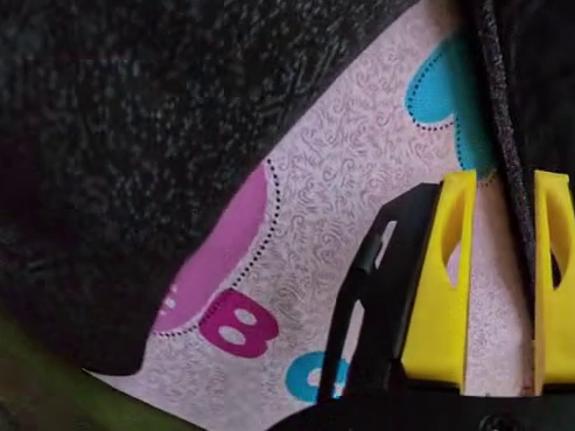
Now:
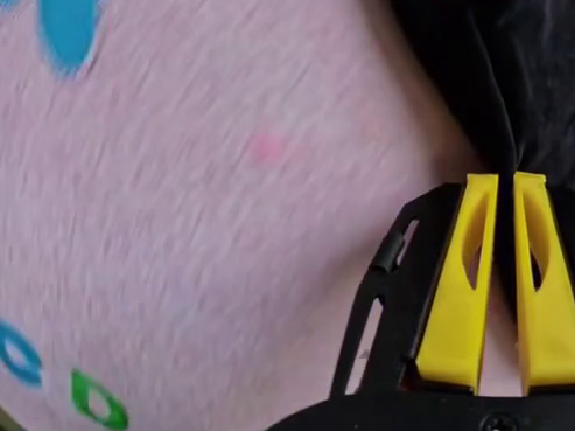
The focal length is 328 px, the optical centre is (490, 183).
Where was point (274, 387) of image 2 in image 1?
[500, 357]
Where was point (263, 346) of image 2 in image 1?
[508, 328]
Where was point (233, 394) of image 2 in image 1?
[479, 363]
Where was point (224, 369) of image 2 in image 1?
[485, 345]
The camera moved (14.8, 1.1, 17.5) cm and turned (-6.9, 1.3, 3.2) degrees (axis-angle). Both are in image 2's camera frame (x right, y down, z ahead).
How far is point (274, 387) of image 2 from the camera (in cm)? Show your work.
In image 1: (500, 357)
Lens distortion: too large to triangulate
Depth ≈ 15.7 cm
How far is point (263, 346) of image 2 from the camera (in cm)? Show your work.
In image 1: (508, 328)
Lens distortion: too large to triangulate
Depth ≈ 14.8 cm
